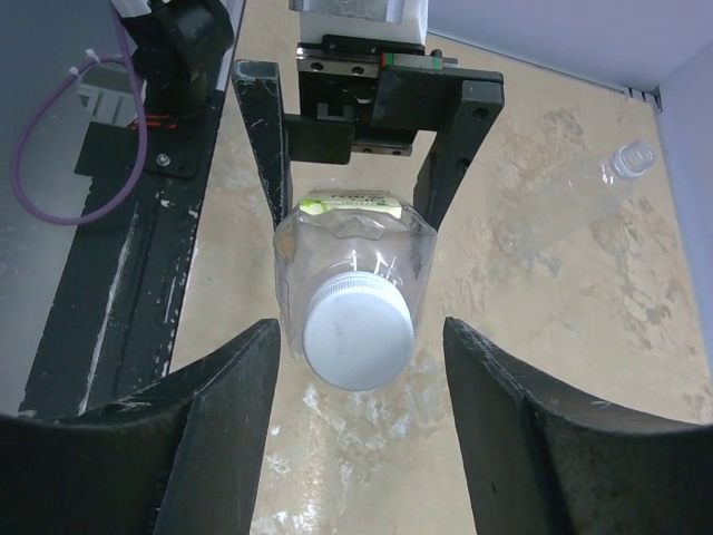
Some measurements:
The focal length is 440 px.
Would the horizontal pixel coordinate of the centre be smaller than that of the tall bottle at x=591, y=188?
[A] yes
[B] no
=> [A]
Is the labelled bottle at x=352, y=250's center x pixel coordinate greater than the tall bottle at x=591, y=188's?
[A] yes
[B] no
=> [B]
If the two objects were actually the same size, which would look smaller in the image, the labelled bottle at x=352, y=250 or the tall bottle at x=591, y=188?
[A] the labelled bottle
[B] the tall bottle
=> [B]
